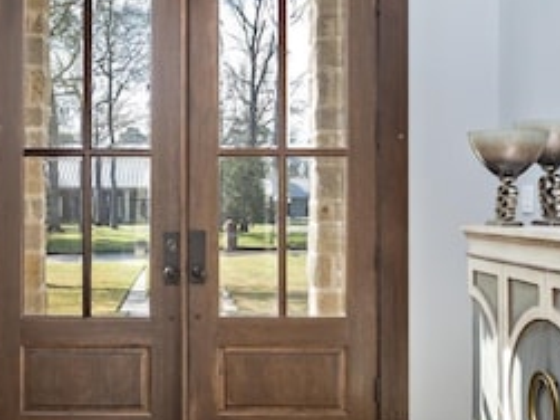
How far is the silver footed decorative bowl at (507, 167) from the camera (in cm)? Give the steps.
Edges: (507, 127), (507, 224)
Real span ~ 30.5 cm
Apparent span = 224 - 127 = 97 px
Focal length ~ 1060 px
Distance from the camera = focal length * real span / apparent span = 1060 * 30.5 / 97 = 333.3 cm
